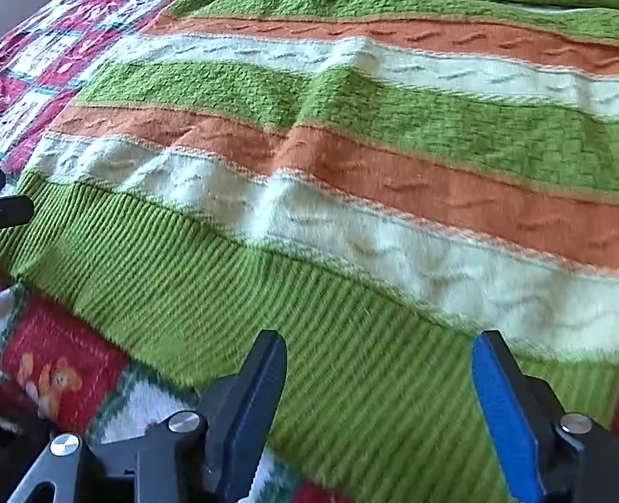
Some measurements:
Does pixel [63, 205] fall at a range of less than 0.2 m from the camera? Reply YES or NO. NO
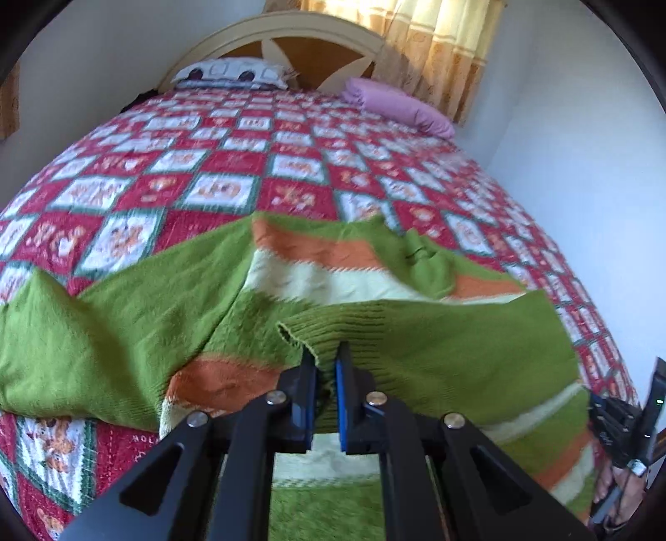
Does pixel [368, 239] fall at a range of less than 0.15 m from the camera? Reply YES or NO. NO
